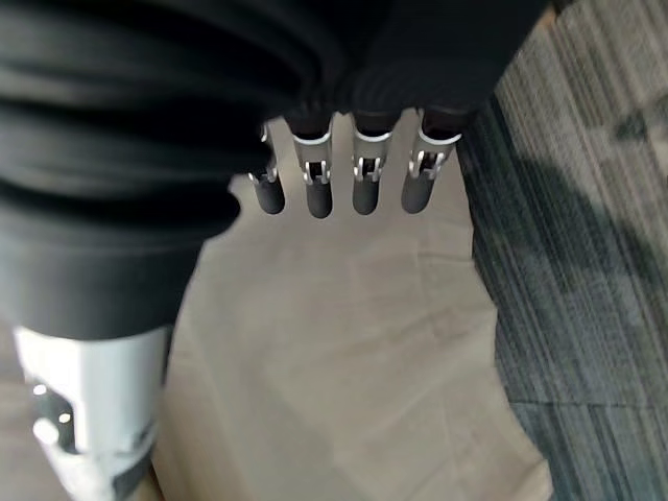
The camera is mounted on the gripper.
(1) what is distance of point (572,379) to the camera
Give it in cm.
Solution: 56.5 cm or so.
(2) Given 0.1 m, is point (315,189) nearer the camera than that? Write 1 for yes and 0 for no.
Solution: 0
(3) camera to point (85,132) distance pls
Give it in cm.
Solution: Point (85,132) sits about 4.7 cm away.
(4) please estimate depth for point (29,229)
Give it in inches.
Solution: 2.1 in or so.
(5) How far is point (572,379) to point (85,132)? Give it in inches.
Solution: I'd say 28.7 in.
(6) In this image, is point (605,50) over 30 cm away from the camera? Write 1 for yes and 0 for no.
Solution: 1
